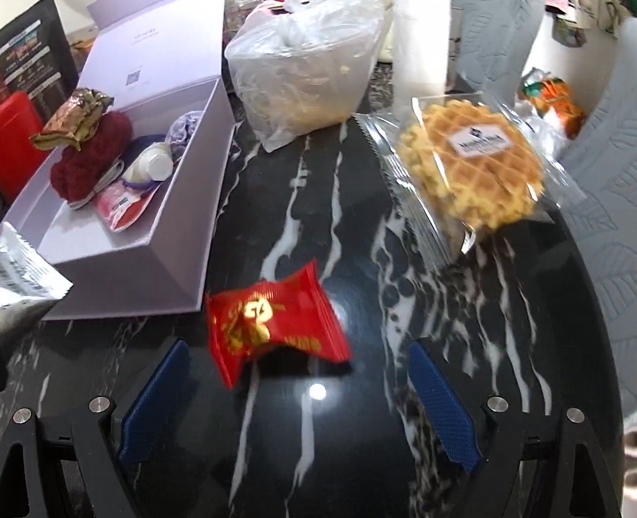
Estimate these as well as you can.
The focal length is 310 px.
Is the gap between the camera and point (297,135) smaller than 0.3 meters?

yes

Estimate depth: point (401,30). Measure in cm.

19.6 centimeters

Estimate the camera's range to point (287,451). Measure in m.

0.117 meters

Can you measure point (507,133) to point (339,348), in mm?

159 millimeters

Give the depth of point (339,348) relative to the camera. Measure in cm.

13.0 centimeters

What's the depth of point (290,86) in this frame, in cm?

21.3 centimeters

